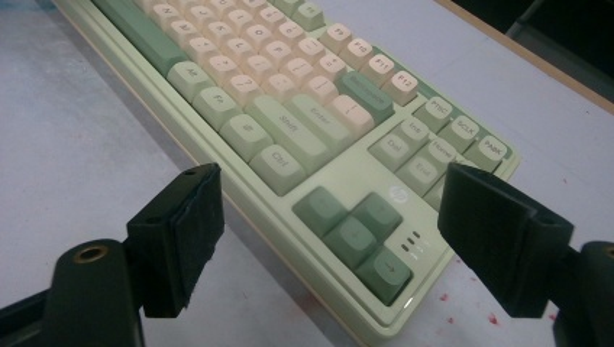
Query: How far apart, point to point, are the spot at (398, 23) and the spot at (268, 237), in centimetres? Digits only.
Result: 28.9
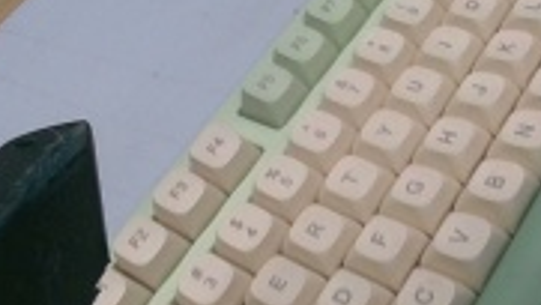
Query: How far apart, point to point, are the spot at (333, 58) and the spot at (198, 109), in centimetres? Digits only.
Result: 8.2
